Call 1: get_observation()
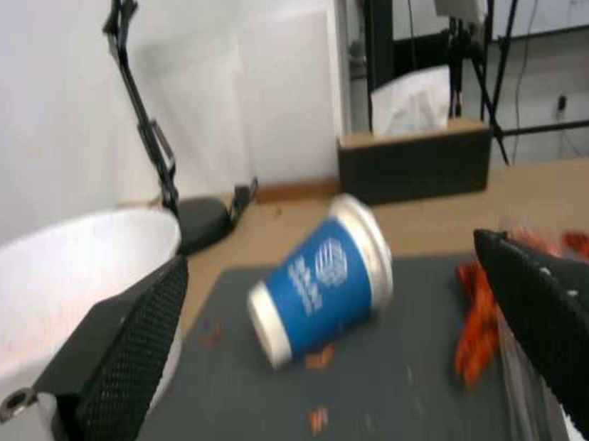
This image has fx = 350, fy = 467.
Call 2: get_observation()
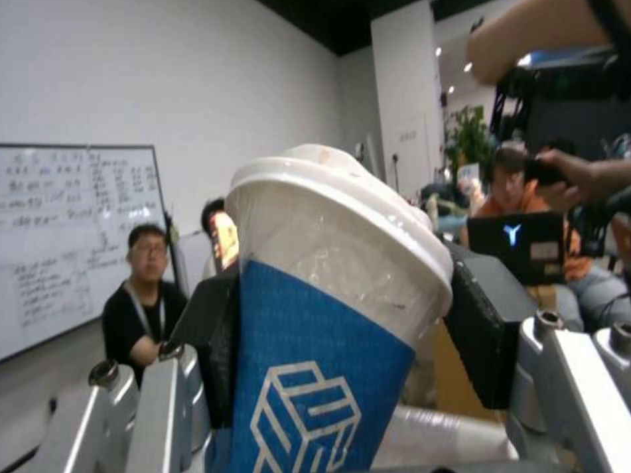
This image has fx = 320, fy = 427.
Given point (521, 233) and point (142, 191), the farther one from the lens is point (142, 191).
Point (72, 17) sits 2.033 meters from the camera.
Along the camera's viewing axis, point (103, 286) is 2.140 meters out.
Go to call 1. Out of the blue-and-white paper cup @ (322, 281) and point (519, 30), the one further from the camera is point (519, 30).
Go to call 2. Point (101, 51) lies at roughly 2.174 meters from the camera.
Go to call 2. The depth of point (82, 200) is 2.044 meters.
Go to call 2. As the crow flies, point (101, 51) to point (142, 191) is 0.743 meters.
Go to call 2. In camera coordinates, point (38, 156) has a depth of 1.857 meters.
